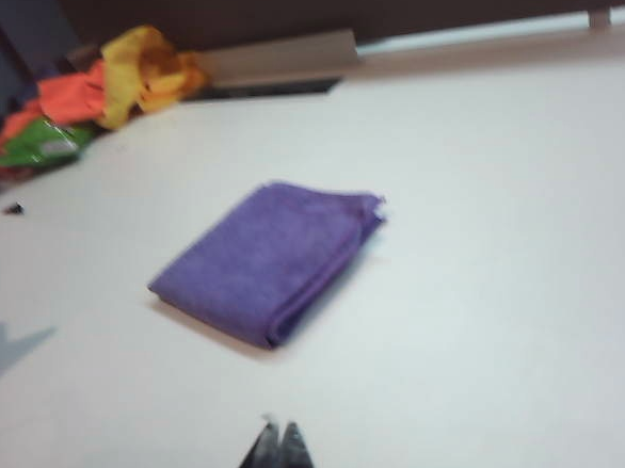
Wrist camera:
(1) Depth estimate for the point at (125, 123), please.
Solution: about 90.7cm
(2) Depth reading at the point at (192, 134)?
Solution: about 74.3cm
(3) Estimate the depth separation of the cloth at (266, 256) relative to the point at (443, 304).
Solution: about 8.7cm
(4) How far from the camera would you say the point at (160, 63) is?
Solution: about 95.1cm
